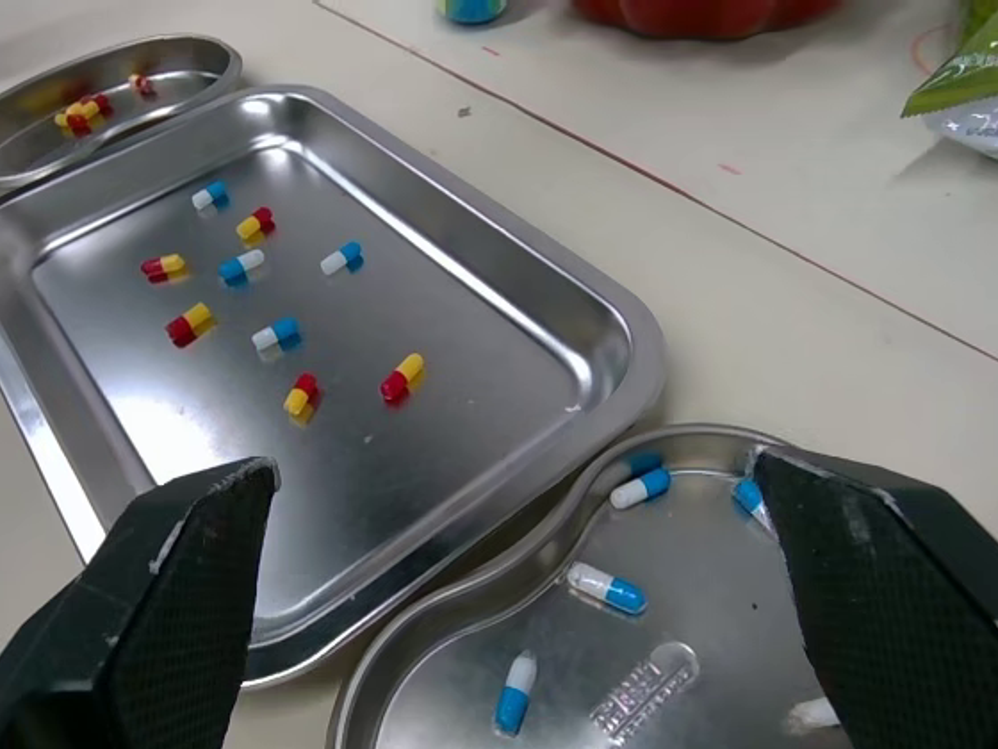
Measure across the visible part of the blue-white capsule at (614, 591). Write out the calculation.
Real size ≈ 2.5 cm
Opposite edges: (569, 570), (646, 606)
Size in the image = √((646 - 569)² + (606 - 570)²) = 85 px
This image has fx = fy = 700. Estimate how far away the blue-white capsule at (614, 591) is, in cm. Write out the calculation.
Distance from the camera = focal length × real size / size in the image = 700 × 2.5 / 85 = 20.6 cm
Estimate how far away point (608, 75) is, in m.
0.405
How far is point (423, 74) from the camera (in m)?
0.429
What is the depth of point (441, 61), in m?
0.436
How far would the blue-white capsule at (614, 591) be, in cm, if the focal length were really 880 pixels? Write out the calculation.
Distance from the camera = focal length × real size / size in the image = 880 × 2.5 / 85 = 25.9 cm
